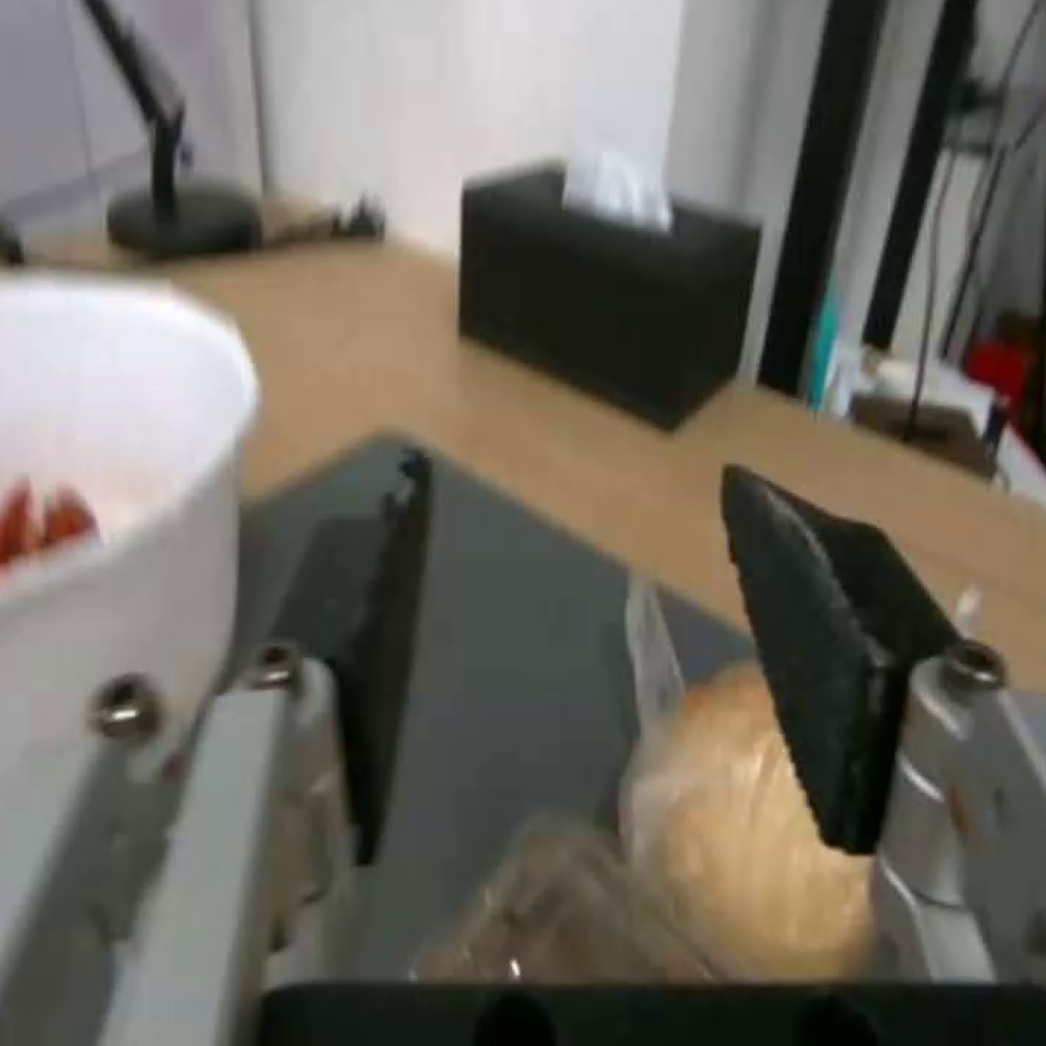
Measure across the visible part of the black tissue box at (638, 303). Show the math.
Actual size ≈ 22.6 cm
Edges: (461, 249), (743, 336)
Apparent size = √((743 − 461)² + (336 − 249)²) = 295 px
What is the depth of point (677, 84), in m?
0.577
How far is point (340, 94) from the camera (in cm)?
78.5
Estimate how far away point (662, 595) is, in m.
0.352
